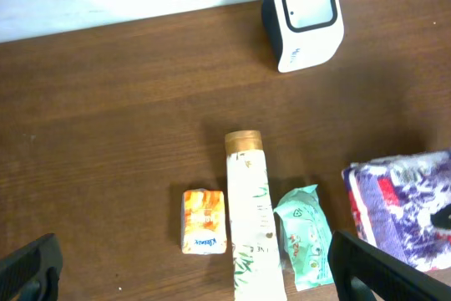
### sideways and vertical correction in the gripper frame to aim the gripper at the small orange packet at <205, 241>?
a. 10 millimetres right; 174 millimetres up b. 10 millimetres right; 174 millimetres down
b

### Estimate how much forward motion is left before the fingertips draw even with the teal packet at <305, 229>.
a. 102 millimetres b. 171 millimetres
b

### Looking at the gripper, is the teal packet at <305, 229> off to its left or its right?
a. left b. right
b

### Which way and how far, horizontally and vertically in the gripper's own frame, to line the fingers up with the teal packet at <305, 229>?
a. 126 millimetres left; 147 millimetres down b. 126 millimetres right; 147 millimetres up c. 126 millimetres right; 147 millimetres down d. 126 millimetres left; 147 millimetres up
c

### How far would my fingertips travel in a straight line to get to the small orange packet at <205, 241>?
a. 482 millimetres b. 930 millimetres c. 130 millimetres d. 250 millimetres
d

